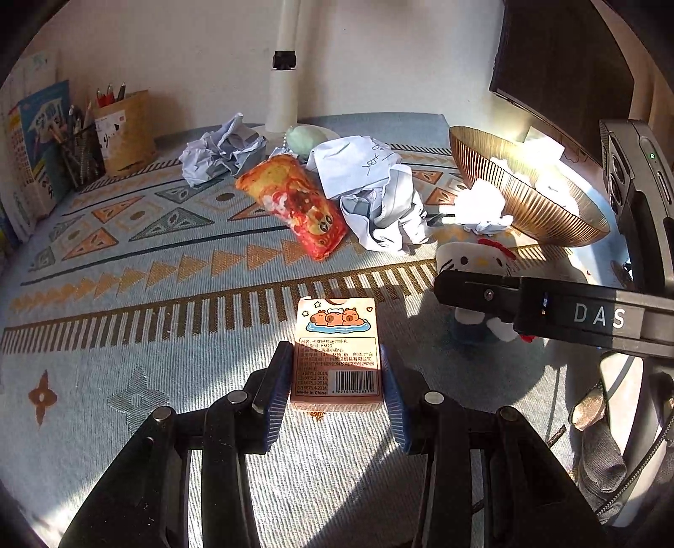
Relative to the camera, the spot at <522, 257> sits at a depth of 22.0 cm.
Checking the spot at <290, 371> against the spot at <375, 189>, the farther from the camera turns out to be the spot at <375, 189>.
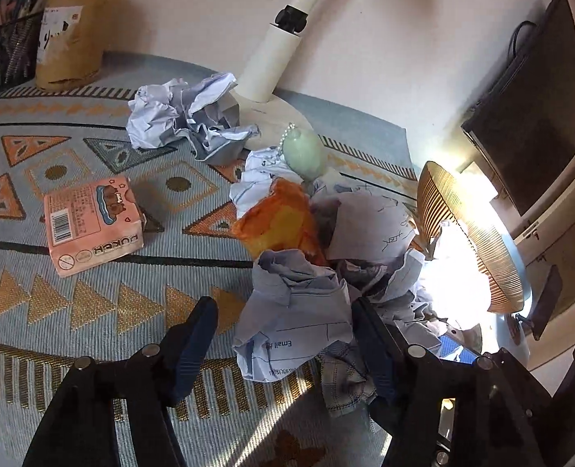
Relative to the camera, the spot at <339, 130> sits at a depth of 38.1 cm.
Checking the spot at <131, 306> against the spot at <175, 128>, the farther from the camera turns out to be the spot at <175, 128>.
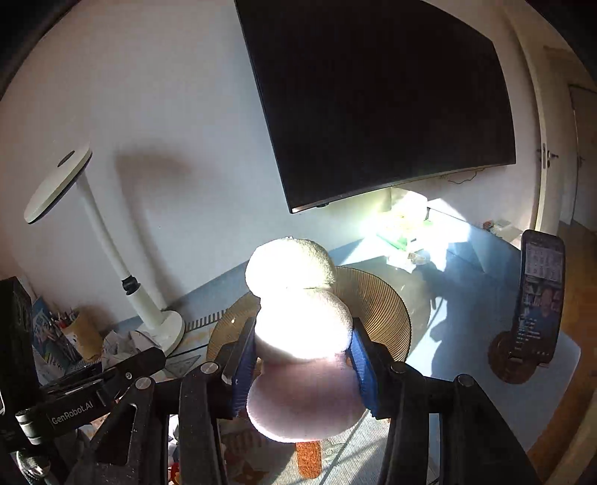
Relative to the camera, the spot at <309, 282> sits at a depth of 11.5 cm.
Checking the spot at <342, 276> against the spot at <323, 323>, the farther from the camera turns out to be the spot at <342, 276>.
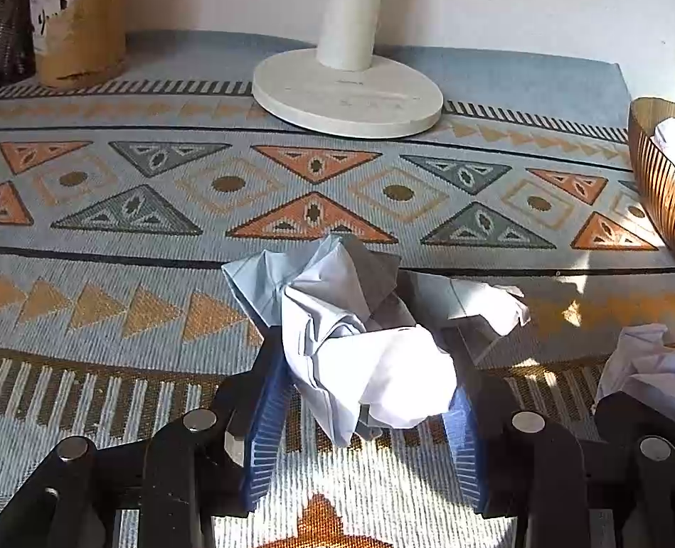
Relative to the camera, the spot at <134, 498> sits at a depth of 7.2 cm.
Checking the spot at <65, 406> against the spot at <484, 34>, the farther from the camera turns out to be the spot at <484, 34>.
